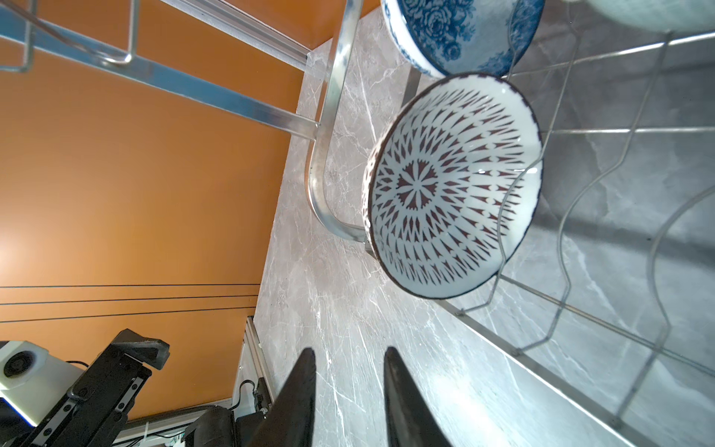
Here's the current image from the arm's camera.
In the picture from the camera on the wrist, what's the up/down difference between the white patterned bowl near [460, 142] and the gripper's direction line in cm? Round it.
6 cm up in the wrist view.
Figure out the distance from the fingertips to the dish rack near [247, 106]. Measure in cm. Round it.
14 cm from the fingertips.
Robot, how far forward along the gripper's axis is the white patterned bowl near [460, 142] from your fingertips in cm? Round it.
Around 11 cm to go.
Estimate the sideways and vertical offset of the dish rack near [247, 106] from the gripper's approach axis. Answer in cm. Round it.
Move 6 cm left and 8 cm up.
